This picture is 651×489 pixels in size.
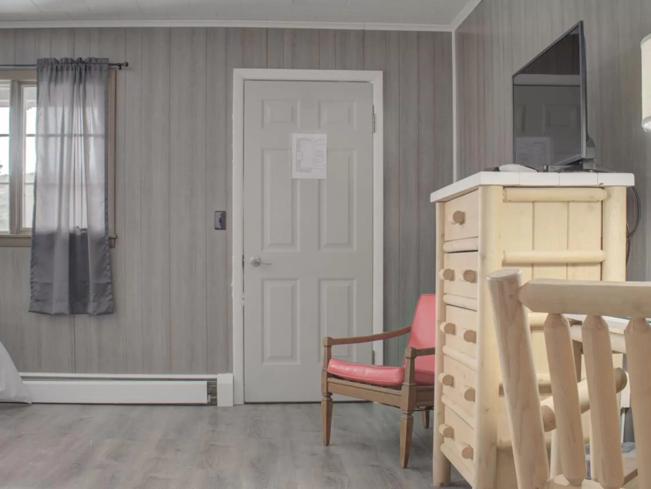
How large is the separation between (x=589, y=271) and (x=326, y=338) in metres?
1.38

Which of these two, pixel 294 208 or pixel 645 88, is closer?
pixel 645 88

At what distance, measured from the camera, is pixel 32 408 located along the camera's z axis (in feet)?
11.8

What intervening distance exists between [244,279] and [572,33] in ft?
7.79

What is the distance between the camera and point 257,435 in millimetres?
3125

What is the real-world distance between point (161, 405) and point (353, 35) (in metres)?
2.58

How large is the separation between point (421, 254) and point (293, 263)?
2.68 feet

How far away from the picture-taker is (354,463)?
8.88 feet

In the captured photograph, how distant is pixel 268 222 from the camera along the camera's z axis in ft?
12.6

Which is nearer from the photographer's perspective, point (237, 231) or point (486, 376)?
point (486, 376)

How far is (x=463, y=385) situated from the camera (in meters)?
2.20

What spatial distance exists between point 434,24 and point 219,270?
2.06m

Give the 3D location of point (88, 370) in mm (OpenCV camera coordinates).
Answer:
(-1482, 789, 3826)

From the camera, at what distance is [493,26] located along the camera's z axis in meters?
3.30

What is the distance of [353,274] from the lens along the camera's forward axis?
152 inches

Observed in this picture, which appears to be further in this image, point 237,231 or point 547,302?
point 237,231

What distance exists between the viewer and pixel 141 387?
373cm

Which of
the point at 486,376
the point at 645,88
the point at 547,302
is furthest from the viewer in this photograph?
the point at 486,376

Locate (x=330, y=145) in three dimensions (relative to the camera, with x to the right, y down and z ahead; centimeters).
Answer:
(3, -61, 385)

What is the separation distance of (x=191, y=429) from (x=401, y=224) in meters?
1.75

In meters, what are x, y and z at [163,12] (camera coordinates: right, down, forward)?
(-0.98, -1.40, 3.71)

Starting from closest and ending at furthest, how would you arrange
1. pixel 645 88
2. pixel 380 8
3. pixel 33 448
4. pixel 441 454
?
pixel 645 88
pixel 441 454
pixel 33 448
pixel 380 8

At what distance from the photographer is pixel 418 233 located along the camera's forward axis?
12.9 feet
